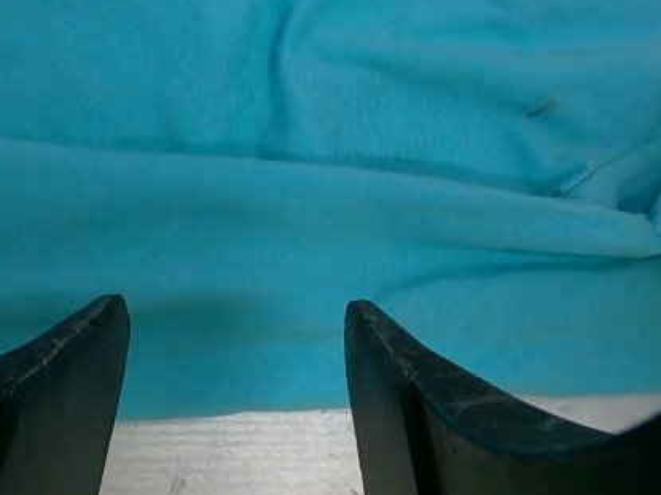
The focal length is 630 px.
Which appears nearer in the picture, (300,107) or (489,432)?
(489,432)

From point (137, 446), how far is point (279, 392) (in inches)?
2.00

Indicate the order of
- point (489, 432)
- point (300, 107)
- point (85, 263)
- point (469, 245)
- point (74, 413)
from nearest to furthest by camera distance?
point (489, 432)
point (74, 413)
point (85, 263)
point (300, 107)
point (469, 245)

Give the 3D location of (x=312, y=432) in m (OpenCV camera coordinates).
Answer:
(-0.007, 0.066, 0.225)

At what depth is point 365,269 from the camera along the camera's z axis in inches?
8.77

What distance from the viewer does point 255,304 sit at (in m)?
0.211

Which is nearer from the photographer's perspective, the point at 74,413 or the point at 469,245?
the point at 74,413

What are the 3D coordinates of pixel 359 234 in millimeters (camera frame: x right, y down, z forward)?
(9, -4, 220)

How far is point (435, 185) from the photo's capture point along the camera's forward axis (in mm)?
224

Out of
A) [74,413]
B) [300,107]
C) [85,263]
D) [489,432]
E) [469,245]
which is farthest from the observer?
[469,245]

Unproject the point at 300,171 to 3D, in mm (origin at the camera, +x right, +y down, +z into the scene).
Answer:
(-11, -26, 211)

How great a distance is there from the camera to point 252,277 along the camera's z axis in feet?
0.688

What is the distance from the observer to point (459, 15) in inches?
8.97

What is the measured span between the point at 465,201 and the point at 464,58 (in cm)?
5.1

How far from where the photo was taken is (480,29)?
0.232m

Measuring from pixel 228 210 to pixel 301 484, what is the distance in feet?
0.335

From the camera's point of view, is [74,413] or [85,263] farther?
[85,263]

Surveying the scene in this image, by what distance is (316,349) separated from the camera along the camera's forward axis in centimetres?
21.9

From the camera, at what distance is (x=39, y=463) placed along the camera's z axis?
0.089 m

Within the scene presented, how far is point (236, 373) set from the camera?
0.210m

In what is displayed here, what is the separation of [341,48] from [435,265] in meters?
0.083

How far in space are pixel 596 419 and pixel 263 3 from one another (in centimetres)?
21.3

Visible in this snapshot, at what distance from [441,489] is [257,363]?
0.475 ft
